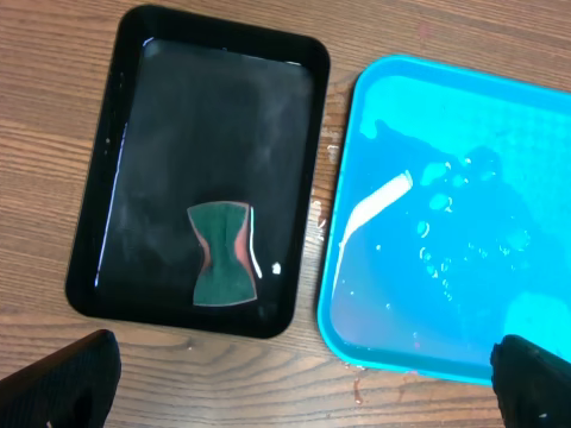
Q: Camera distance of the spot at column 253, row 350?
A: 0.360 m
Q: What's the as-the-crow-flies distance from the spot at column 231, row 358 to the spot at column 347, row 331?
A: 0.111 m
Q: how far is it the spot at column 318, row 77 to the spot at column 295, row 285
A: 0.200 m
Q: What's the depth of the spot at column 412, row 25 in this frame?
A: 0.399 m
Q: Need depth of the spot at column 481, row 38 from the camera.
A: 0.403 m
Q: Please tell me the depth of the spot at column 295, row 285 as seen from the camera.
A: 0.342 m
